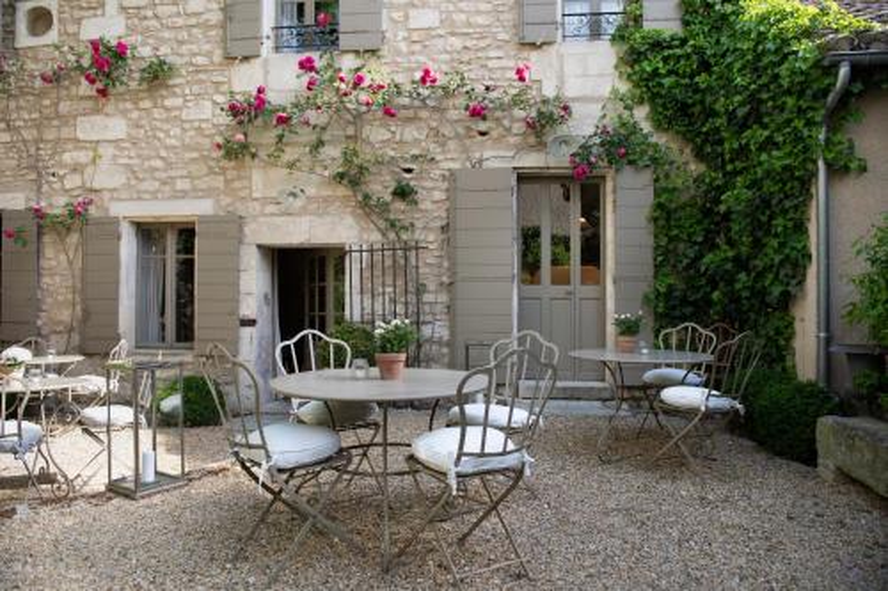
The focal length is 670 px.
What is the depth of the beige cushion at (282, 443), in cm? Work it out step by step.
Edges: (236, 442), (340, 442)
True span ≈ 40.6 cm
Span in pixels = 340 − 236 = 104 px
Distance from the camera = focal length × true span / span in pixels = 670 × 40.6 / 104 = 261.6 cm
